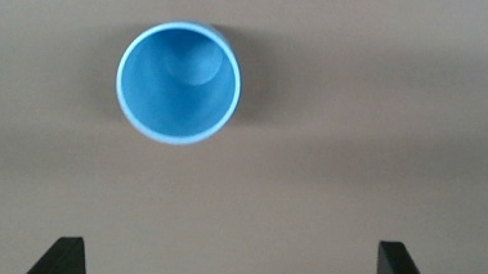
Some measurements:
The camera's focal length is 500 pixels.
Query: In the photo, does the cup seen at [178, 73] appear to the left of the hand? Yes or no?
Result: yes
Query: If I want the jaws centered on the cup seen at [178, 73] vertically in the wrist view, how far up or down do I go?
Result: About 2.7 centimetres up.
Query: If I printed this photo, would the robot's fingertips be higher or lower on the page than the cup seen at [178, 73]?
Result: The robot's fingertips are lower in the photo.
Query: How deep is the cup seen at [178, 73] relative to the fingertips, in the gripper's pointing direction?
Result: 25.9 centimetres from the fingertips.
